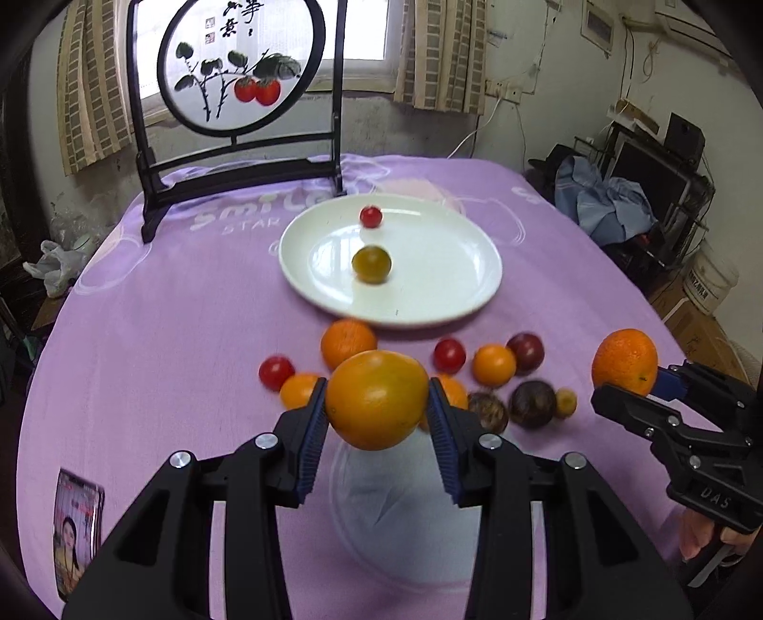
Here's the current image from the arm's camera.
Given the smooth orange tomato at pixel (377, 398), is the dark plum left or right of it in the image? right
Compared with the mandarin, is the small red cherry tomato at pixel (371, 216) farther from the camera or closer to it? farther
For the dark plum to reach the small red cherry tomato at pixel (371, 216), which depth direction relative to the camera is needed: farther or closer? farther
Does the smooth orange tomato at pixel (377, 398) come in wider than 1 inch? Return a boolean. true
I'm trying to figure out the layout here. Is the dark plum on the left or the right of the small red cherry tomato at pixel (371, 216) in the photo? right
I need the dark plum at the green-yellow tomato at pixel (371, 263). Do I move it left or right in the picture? left
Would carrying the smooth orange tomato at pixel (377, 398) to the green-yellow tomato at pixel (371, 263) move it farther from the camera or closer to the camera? farther
